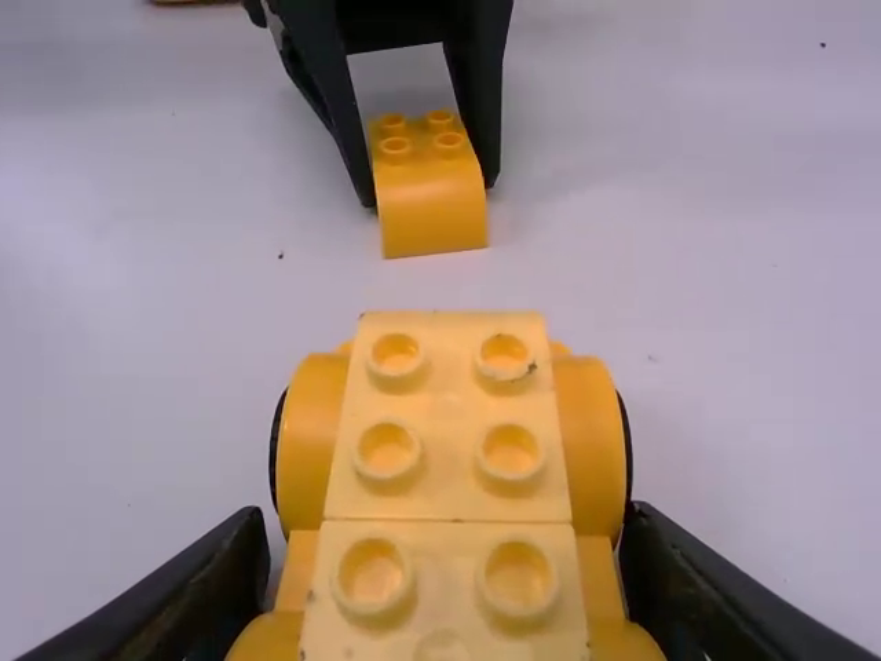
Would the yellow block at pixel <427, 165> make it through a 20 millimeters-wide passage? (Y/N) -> N.
